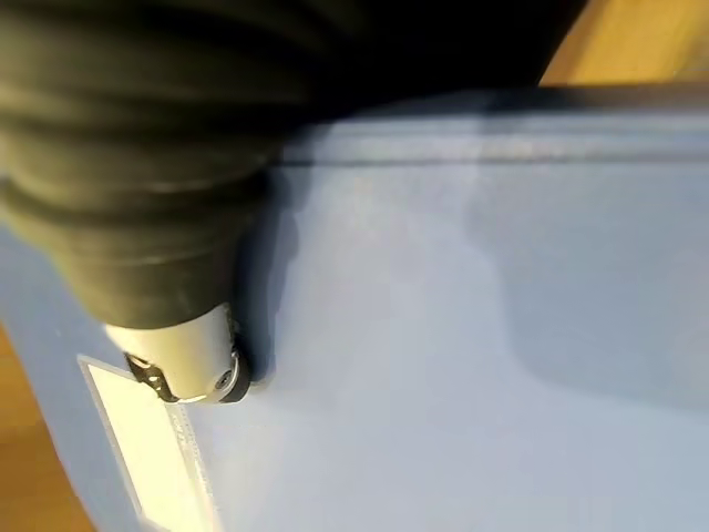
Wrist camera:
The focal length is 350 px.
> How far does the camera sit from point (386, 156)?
Around 2.5 inches
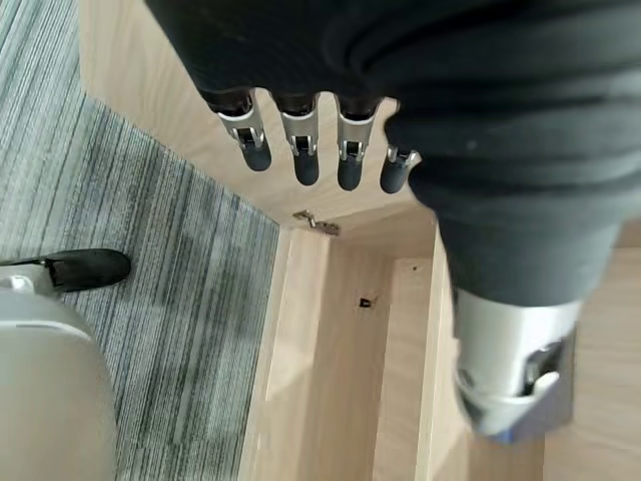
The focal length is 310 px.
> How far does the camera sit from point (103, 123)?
Around 21.1 inches
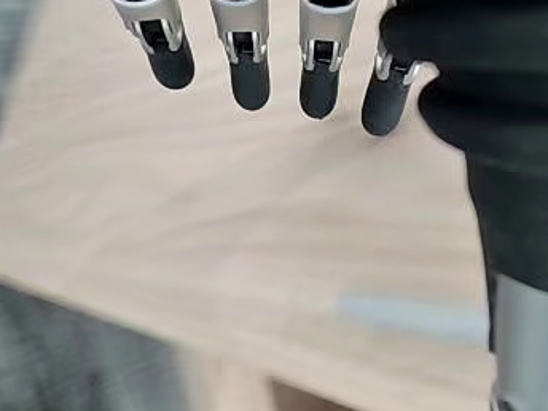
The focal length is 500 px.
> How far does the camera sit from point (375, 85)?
Around 6.1 inches
